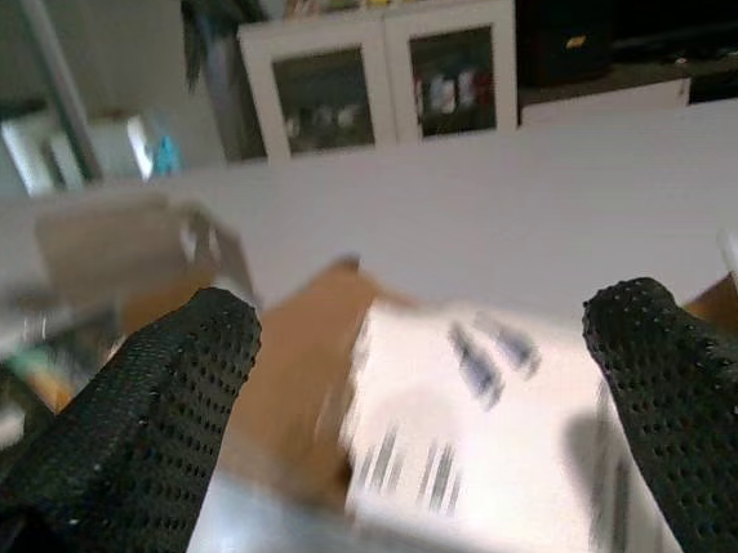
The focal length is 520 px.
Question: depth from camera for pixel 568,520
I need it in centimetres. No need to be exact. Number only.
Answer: 12

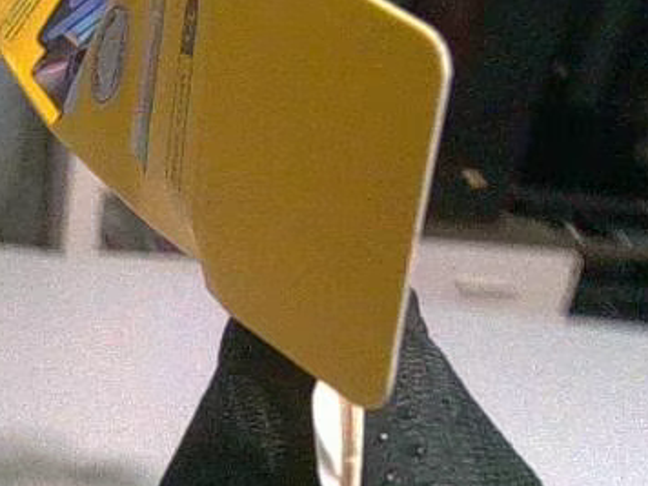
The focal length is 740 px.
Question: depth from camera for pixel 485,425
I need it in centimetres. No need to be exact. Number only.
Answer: 7

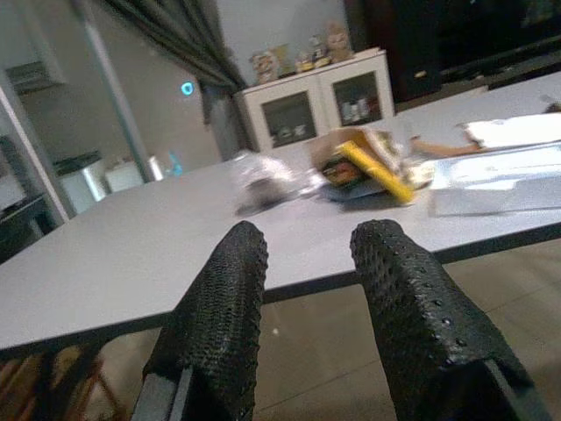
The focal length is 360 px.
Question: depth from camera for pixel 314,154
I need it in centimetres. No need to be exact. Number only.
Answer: 57

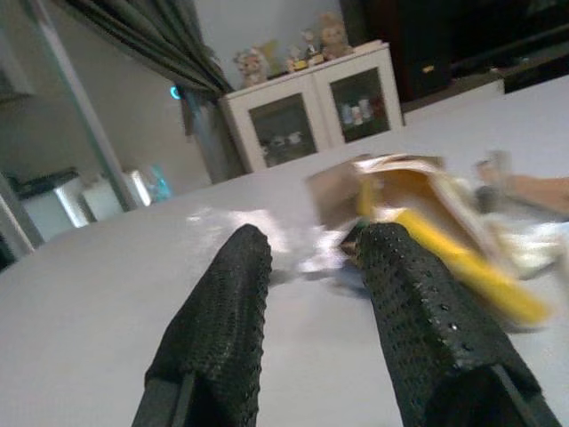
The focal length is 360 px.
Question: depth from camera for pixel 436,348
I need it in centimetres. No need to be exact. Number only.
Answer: 6

